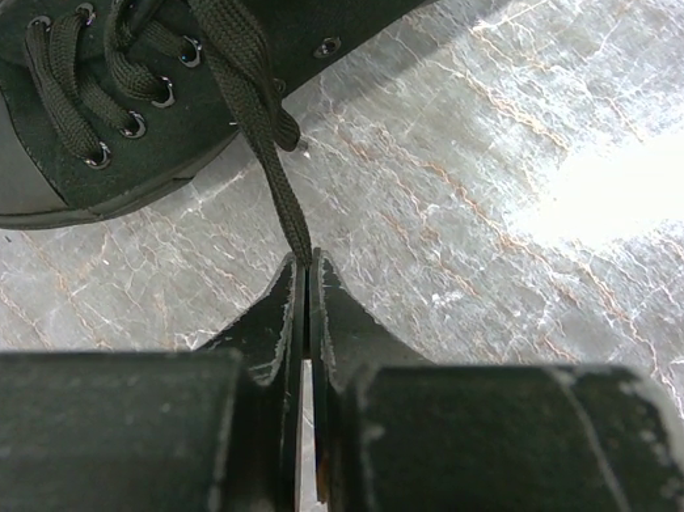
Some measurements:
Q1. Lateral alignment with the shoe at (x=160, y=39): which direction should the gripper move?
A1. Left

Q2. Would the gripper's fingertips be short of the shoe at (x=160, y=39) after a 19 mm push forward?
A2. Yes

